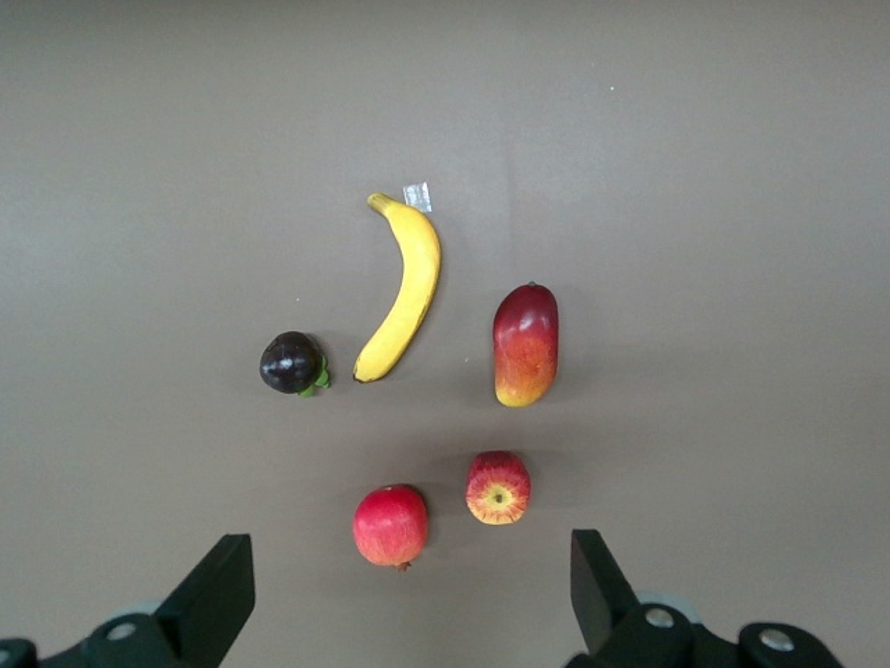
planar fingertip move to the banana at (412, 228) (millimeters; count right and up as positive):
-26, 137
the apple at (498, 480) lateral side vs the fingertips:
right
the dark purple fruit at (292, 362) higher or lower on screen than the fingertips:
higher
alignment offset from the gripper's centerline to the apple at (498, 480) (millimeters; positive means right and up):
57, -104
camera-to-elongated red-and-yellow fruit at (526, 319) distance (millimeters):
498
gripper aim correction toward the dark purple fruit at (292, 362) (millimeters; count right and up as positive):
-143, 8
